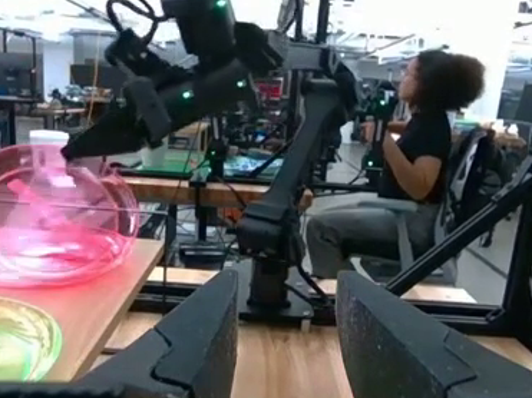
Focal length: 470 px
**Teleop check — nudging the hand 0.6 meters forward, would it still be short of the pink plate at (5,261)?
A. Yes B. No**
B

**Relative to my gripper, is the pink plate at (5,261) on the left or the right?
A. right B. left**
B

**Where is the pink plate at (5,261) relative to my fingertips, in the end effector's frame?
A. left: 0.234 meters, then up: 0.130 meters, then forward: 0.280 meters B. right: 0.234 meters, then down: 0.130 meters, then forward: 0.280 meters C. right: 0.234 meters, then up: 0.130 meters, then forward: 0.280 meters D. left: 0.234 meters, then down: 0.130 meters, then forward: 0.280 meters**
D

